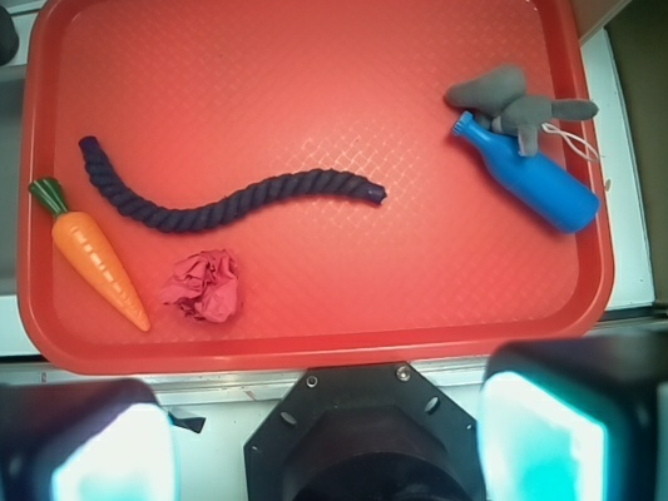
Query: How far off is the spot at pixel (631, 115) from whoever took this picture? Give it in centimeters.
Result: 31.1 cm.
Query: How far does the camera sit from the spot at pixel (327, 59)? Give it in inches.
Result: 11.6 in.
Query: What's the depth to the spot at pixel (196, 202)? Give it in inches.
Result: 11.2 in.
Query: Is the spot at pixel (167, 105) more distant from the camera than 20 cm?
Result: Yes.
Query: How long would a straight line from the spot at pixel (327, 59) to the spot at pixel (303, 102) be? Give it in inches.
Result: 1.5 in.
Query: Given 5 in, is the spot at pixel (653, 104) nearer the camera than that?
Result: No.
